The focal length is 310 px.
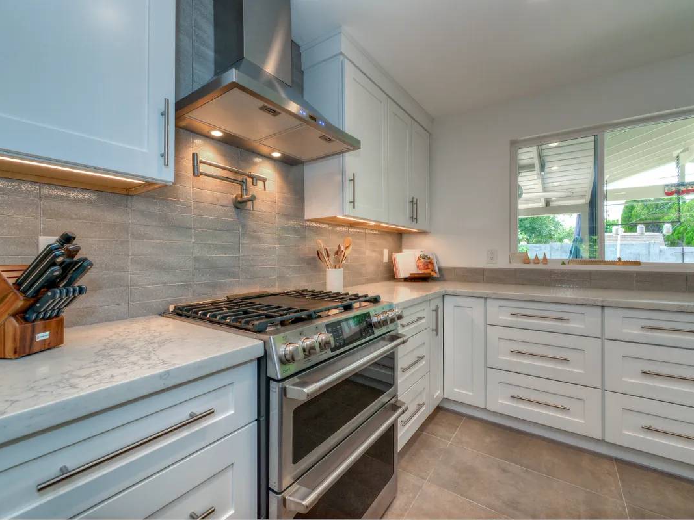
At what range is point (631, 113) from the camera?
2.18 metres

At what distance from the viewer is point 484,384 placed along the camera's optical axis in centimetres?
208

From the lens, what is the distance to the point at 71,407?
1.86 ft

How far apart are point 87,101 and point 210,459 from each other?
1029mm

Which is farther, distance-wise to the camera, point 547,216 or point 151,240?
point 547,216

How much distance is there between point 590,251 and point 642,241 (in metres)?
0.29

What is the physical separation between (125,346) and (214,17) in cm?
148

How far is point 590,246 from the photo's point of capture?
2359 millimetres

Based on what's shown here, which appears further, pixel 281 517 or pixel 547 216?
pixel 547 216

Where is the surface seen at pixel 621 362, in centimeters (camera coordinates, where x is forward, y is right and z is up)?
(168, 147, -55)

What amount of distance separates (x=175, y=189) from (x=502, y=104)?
8.50 ft

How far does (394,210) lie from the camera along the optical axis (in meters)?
2.30

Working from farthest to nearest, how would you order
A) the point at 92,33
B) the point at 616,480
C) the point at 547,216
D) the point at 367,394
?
the point at 547,216
the point at 616,480
the point at 367,394
the point at 92,33

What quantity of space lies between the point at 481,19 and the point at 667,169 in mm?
1687

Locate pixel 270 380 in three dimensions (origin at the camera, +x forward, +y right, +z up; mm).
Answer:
(937, -229, -361)

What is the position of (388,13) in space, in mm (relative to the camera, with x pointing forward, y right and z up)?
(1626, 216, 1279)

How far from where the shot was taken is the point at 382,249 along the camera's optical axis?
109 inches

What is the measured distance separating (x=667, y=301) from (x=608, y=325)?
0.28 m

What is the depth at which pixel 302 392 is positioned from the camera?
897 millimetres

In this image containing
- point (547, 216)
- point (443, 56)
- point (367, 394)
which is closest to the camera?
point (367, 394)

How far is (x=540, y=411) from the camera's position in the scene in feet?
6.28

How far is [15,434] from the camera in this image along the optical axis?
0.51 meters

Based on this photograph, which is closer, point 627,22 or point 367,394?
point 367,394
